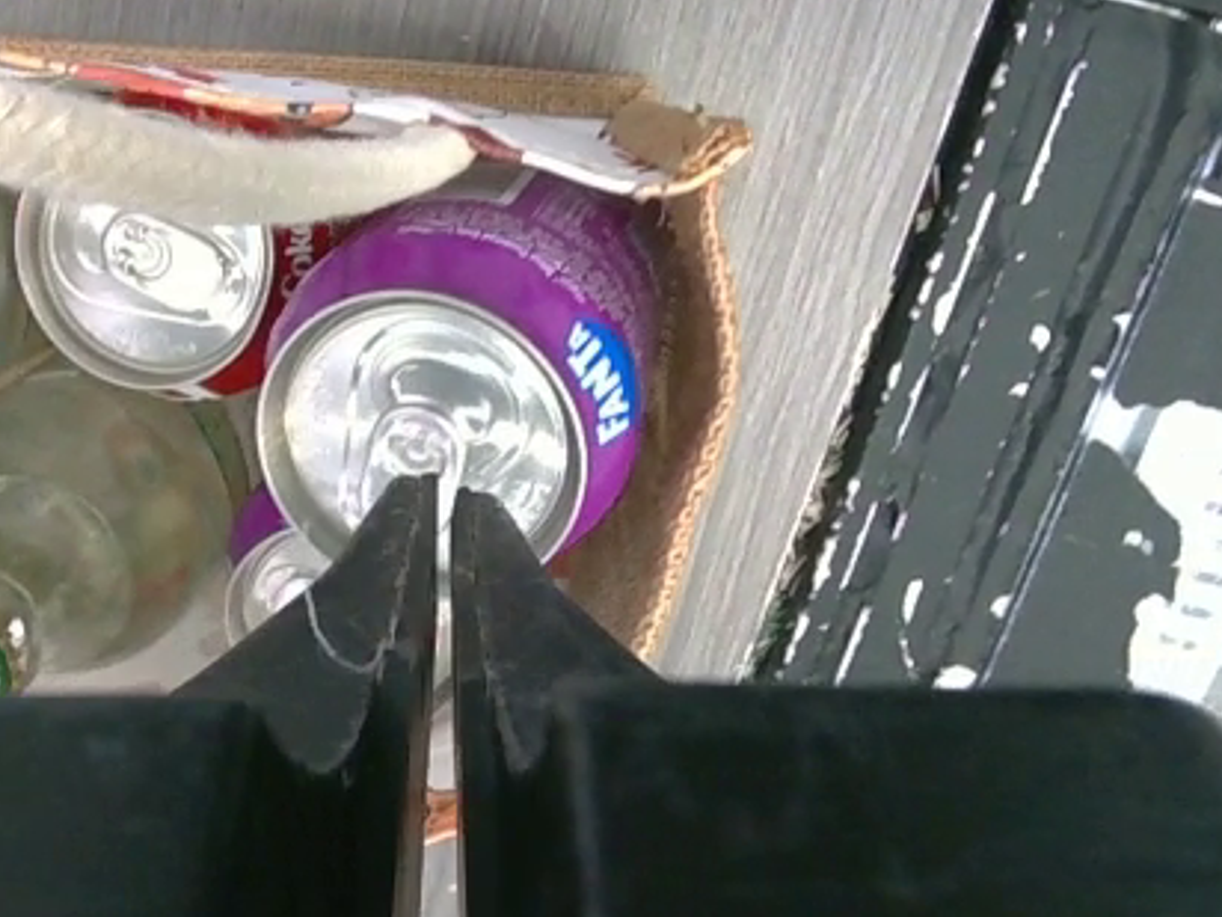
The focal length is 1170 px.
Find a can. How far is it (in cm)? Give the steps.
Pixel: (473, 336)
Endpoints: (273, 359), (646, 369)
Apparent size = √((646 - 273)² + (369 - 359)²) = 373 px
Real size ≈ 6.0 cm
Depth = focal length · real size / apparent size = 1170 · 6.0 / 373 = 18.8 cm
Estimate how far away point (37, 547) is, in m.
0.22
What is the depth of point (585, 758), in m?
0.04
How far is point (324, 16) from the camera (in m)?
0.32
